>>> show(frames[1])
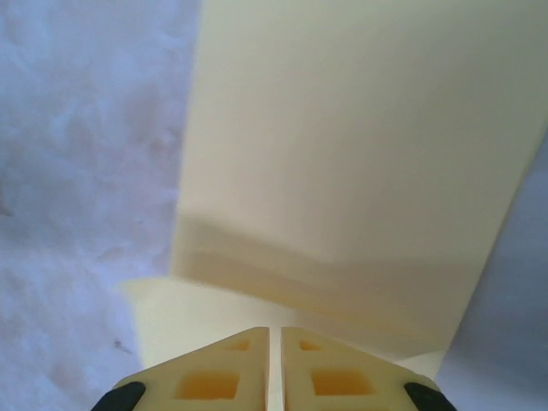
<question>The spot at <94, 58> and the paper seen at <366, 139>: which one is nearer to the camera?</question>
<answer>The paper seen at <366, 139></answer>
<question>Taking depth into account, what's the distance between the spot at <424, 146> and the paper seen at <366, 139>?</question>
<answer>Around 1.4 cm</answer>
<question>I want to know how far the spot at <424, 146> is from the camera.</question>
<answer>Around 8.8 cm</answer>
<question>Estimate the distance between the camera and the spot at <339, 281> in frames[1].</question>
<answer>Around 10.6 cm</answer>
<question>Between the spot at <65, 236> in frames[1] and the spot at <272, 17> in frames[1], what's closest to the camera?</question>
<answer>The spot at <272, 17> in frames[1]</answer>
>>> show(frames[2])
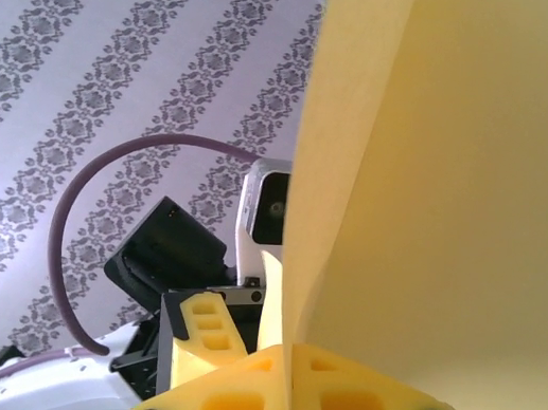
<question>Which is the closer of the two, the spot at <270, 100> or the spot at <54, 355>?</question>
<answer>The spot at <54, 355></answer>
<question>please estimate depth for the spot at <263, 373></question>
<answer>Around 7.6 cm</answer>
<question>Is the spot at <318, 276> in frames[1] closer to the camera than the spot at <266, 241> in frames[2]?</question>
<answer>Yes</answer>
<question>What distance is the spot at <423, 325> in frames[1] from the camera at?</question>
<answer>Around 9.6 cm</answer>
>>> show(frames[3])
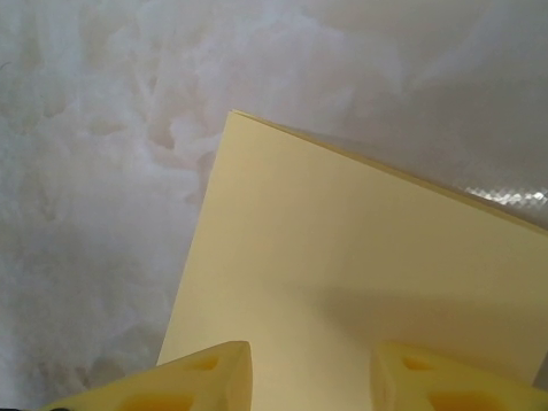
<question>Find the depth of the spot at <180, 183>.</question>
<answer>Around 14.6 cm</answer>
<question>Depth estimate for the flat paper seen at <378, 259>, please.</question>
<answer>Around 10.0 cm</answer>
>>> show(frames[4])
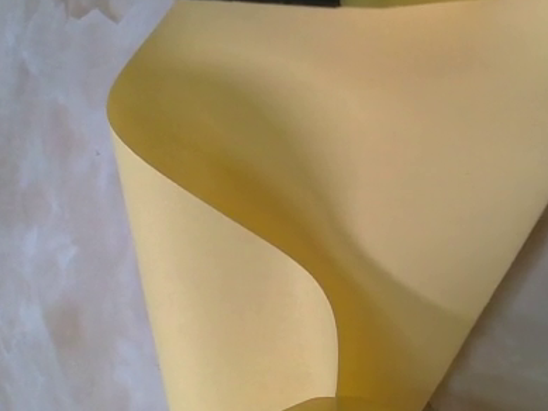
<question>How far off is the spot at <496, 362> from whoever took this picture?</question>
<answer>Around 8.5 cm</answer>
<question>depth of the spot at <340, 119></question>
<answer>Around 10.7 cm</answer>
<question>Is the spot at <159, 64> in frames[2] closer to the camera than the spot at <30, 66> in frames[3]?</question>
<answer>No</answer>
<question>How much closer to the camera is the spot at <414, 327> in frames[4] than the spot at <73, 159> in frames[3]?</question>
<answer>9.2 cm</answer>
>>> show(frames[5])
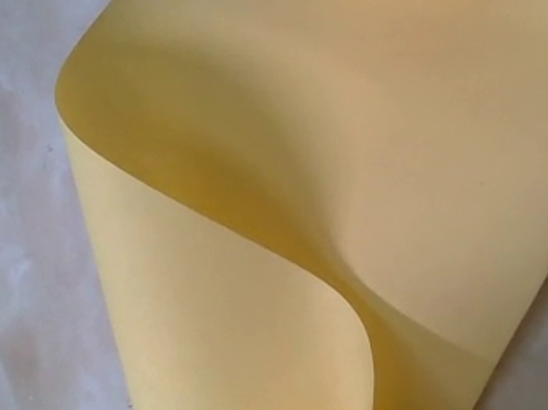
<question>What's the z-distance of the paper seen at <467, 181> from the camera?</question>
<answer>Around 8.5 cm</answer>
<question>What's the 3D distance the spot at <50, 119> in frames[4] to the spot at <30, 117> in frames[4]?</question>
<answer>Around 1.7 cm</answer>
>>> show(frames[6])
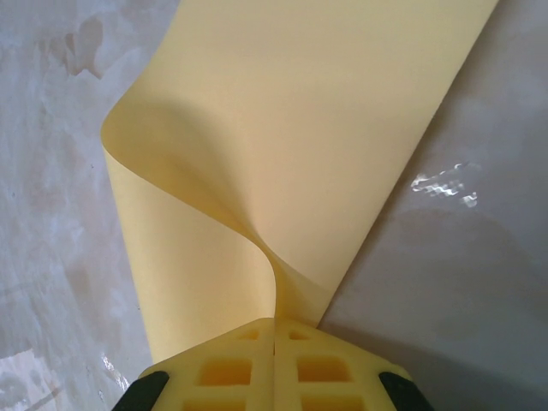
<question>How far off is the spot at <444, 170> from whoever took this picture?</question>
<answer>Around 6.9 cm</answer>
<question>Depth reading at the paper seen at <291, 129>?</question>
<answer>Around 8.5 cm</answer>
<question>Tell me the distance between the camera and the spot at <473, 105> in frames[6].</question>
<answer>Around 6.5 cm</answer>
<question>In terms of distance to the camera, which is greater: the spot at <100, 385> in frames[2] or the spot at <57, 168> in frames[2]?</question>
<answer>The spot at <57, 168> in frames[2]</answer>
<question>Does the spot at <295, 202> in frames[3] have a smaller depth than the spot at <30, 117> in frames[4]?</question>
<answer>Yes</answer>
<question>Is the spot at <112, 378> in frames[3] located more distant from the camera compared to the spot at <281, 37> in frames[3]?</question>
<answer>Yes</answer>
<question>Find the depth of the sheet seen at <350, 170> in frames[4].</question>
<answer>Around 10.5 cm</answer>
